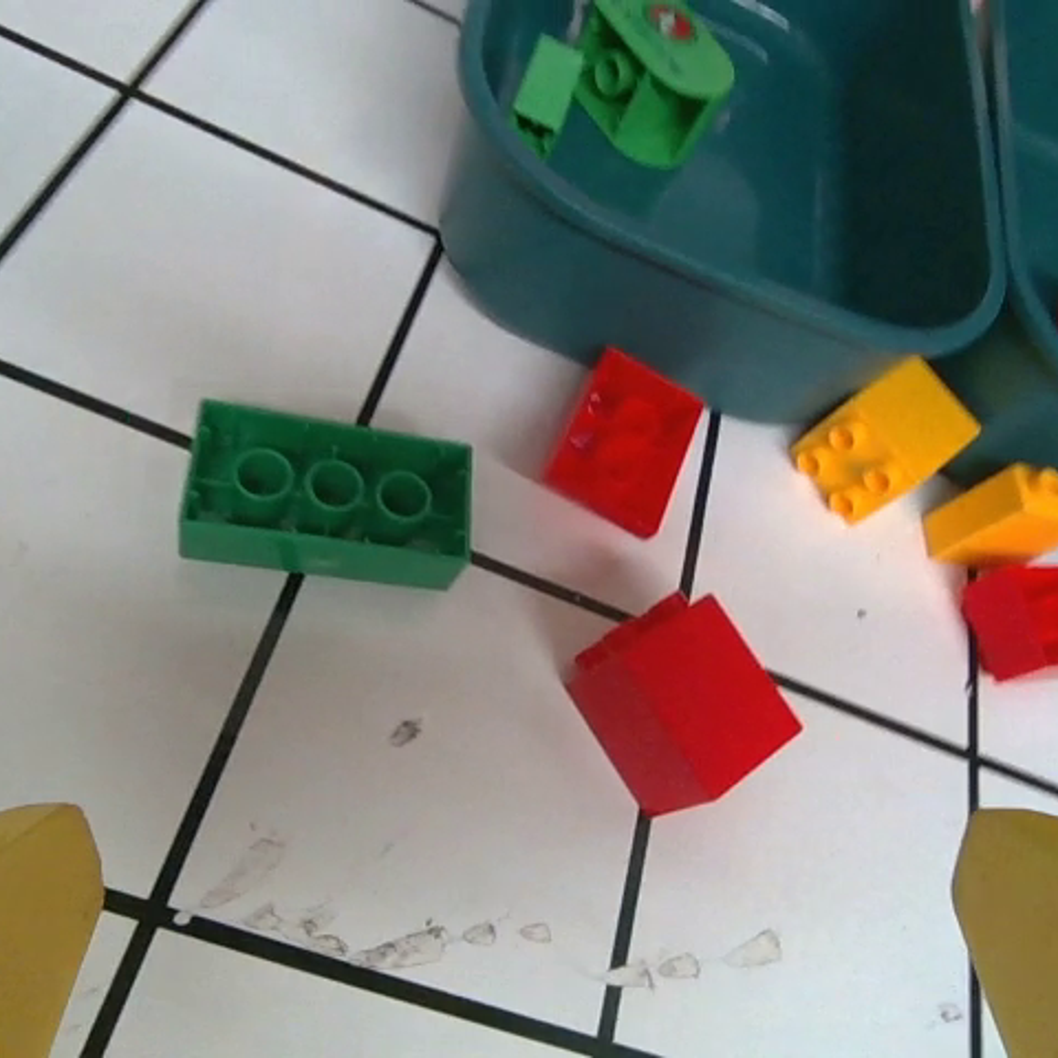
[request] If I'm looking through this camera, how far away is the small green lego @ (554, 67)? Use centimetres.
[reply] The camera is 26.5 cm from the small green lego @ (554, 67).
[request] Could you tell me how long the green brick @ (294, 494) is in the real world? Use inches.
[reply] 2.5 in, roughly.
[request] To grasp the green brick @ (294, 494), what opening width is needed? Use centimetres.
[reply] roughly 3.5 cm
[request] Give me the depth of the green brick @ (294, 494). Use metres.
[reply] I'd say 0.198 m.
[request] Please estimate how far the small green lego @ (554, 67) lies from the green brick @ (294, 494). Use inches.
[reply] Best guess: 6.4 in.
